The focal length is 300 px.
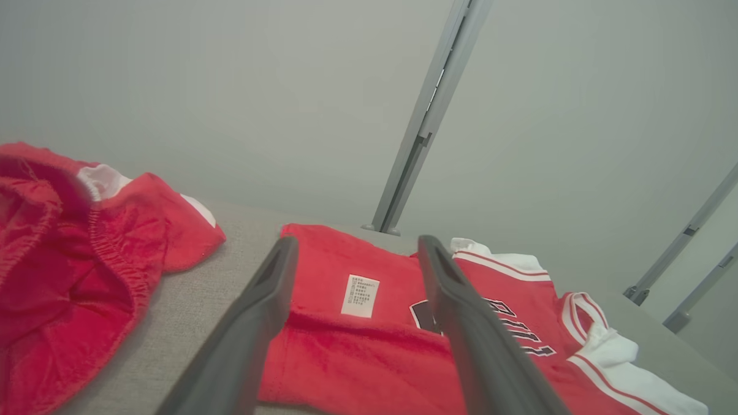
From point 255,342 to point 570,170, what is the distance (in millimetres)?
930

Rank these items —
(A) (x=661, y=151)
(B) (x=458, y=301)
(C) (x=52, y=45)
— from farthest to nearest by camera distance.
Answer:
(A) (x=661, y=151)
(C) (x=52, y=45)
(B) (x=458, y=301)

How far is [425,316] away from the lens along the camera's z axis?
28.9 centimetres

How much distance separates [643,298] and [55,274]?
1488mm

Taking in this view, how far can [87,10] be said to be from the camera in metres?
0.441

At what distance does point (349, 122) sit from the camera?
2.073 feet

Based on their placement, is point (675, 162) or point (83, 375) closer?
point (83, 375)

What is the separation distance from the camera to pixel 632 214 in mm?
909

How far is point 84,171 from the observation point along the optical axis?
0.189 m

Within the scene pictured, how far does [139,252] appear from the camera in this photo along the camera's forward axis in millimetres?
227

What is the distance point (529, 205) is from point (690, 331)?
0.730 m

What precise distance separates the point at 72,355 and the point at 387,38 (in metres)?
0.619

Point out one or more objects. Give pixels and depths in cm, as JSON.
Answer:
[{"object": "garment", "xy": [363, 350], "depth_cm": 23.1}]

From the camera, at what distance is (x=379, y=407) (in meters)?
0.204

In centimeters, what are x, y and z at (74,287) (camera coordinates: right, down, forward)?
(-19.4, 5.3, 18.9)

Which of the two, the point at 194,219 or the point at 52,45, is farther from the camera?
the point at 52,45

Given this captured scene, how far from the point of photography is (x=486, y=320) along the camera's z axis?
73 millimetres

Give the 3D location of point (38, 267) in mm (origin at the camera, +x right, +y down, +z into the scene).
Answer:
(-198, 36, 169)
